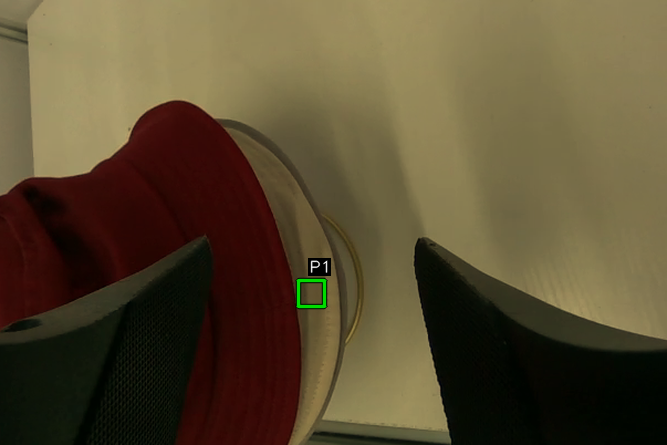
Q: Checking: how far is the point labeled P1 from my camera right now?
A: 24.4 cm
